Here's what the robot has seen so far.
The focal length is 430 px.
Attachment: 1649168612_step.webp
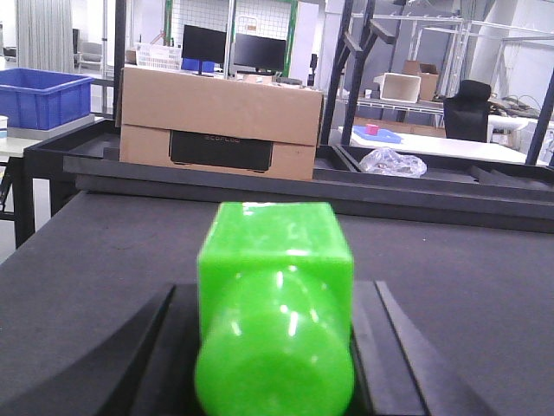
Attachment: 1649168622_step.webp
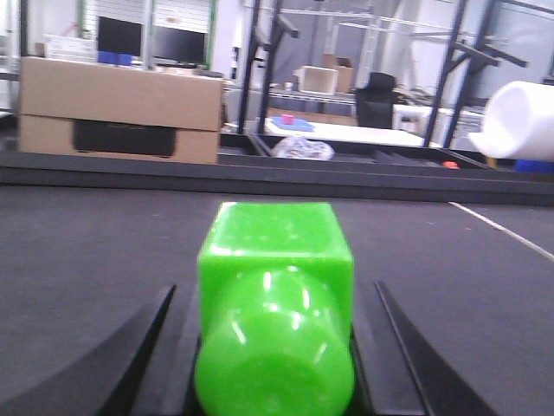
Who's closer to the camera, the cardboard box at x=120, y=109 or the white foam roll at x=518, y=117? The cardboard box.
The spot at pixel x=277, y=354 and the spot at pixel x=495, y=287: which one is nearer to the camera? The spot at pixel x=277, y=354.
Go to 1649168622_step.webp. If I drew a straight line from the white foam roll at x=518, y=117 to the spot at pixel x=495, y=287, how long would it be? 1224 mm.
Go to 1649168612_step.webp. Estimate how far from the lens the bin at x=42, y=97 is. 1409 mm.
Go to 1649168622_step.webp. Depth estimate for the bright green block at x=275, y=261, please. 95 mm.
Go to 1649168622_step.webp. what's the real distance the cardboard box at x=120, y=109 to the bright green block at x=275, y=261 982 mm.
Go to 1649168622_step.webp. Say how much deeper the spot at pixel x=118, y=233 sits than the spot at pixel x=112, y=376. 733 mm.
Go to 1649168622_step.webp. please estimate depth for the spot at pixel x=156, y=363 91 mm.
